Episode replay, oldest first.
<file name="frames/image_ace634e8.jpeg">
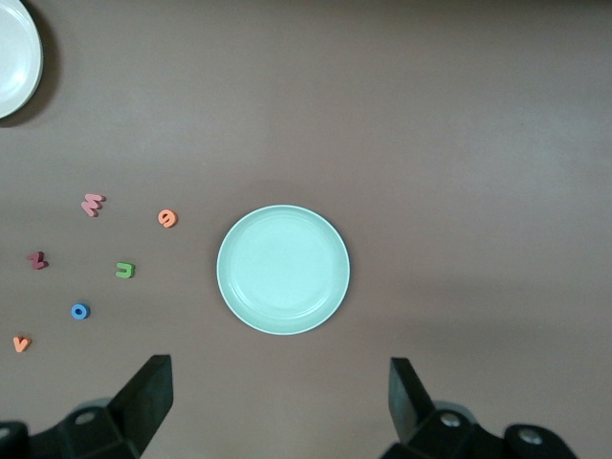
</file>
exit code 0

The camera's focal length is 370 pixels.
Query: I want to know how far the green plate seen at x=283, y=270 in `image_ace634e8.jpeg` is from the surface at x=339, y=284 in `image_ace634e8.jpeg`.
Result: 8.9 centimetres
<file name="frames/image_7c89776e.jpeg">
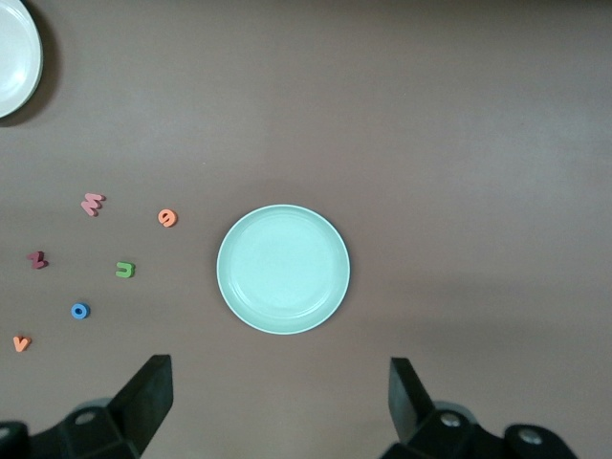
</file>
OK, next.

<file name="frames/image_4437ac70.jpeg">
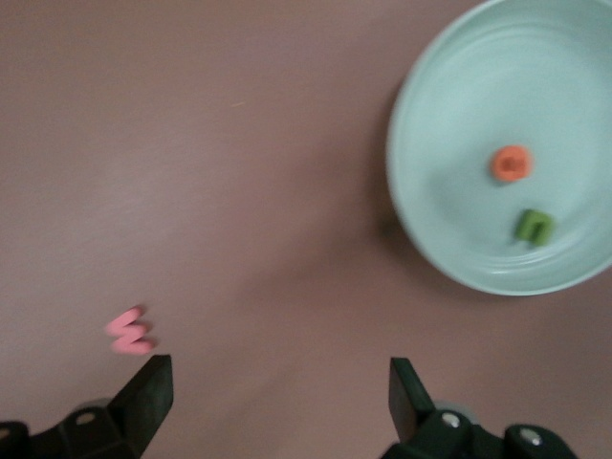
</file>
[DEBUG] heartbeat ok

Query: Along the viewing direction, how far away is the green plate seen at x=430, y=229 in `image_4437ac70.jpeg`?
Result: 26.0 centimetres
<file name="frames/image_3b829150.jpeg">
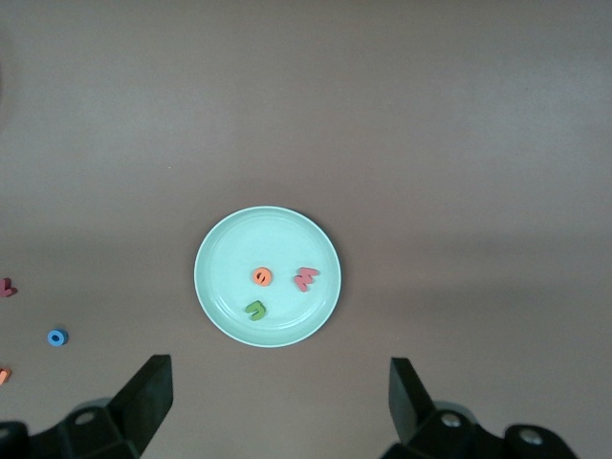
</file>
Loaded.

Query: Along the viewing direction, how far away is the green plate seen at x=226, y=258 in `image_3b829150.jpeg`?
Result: 51.1 centimetres
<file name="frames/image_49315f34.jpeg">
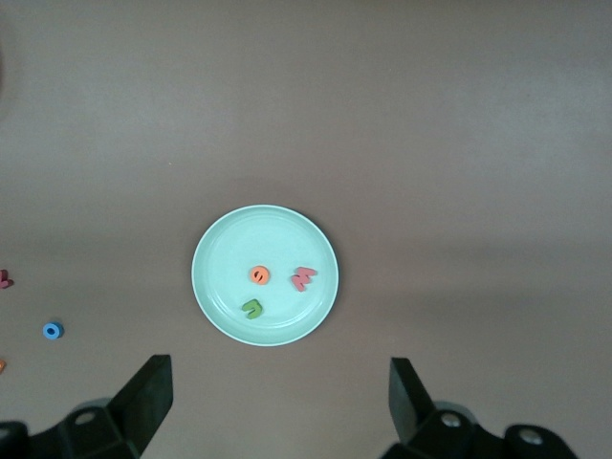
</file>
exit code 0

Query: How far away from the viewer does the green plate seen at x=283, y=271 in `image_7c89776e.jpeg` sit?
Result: 57.0 centimetres
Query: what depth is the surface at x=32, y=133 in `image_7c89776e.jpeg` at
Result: 56.0 centimetres
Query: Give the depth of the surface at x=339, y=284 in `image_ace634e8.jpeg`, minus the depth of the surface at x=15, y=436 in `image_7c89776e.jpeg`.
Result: 46.2 centimetres
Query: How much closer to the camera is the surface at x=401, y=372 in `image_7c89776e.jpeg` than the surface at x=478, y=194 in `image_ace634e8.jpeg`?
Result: 42.2 centimetres
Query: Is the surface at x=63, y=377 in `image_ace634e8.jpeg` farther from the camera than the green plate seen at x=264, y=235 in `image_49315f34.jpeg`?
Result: yes
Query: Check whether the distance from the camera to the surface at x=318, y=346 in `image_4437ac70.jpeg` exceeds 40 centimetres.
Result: no
